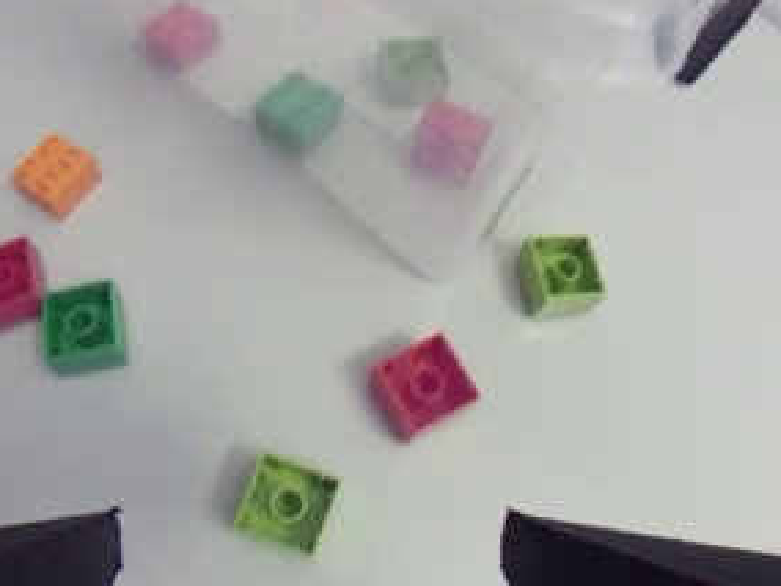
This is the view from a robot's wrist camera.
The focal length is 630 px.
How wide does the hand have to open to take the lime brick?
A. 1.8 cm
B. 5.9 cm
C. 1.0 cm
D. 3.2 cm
D. 3.2 cm
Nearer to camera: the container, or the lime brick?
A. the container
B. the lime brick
A. the container
